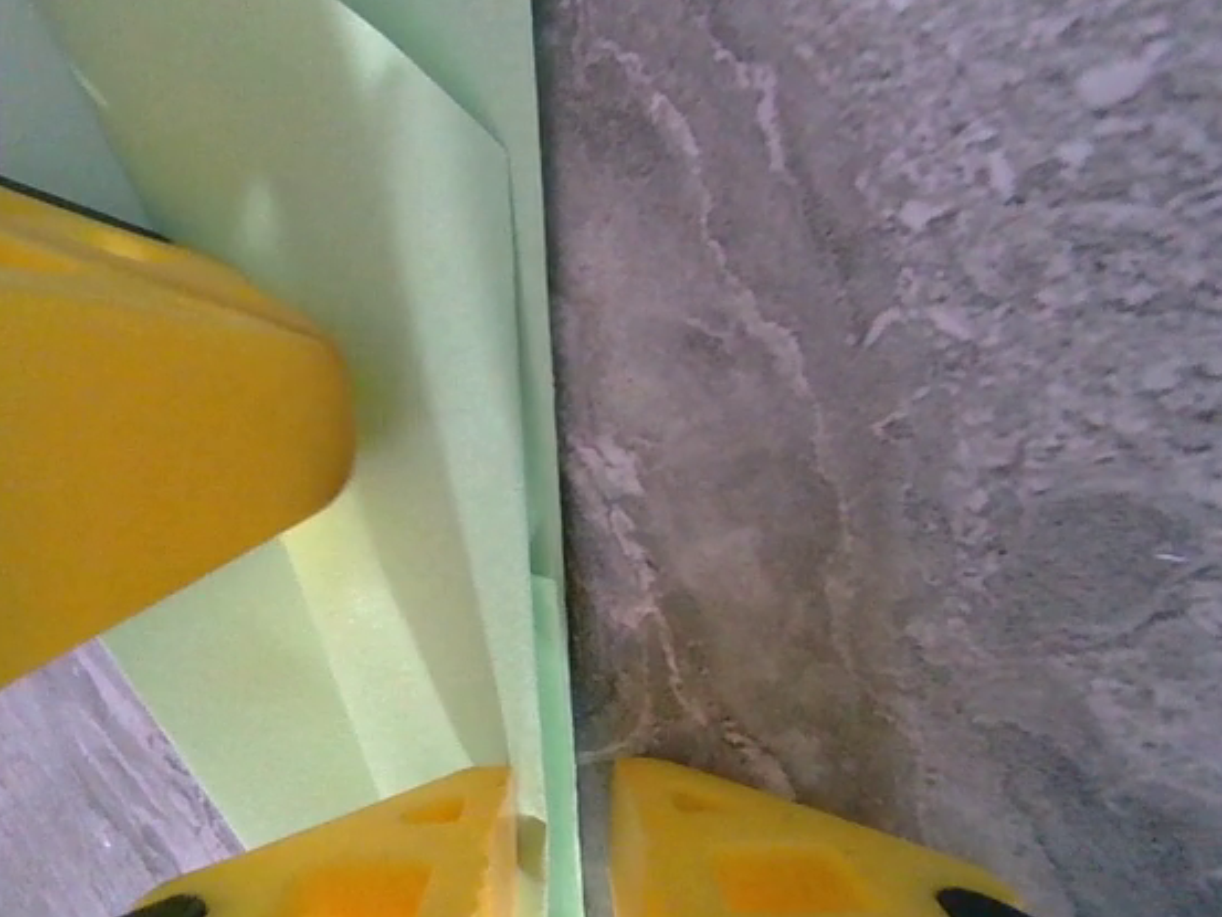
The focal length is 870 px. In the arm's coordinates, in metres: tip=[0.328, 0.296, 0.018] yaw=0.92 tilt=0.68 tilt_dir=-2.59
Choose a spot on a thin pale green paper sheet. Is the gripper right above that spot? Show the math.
Thin pale green paper sheet: pixel (374, 652)
Where the gripper would land: (584, 792)
Offset right in the image ≈ -0.032 m
Offset up in the image ≈ 0.009 m
Image right, in the arm's axes = (cos(yaw), sin(yaw)) = (cos(0.92), sin(0.92)) = (0.606, 0.796)
Image up, in the arm's axes = (-sin(yaw), cos(yaw)) = (-0.796, 0.606)
Move = offset right × image right + offset up × image up = -0.032 × (0.606, 0.796) + 0.009 × (-0.796, 0.606) = (-0.027, -0.020) m
New position = tip + move = (0.328, 0.296) + (-0.027, -0.020) = (0.301, 0.276) m
Length of the move = √((-0.027)² + (-0.020)²) = 0.034 m
Lined up (within 0.02 m)? 0.034 ≥ 0.02, so no
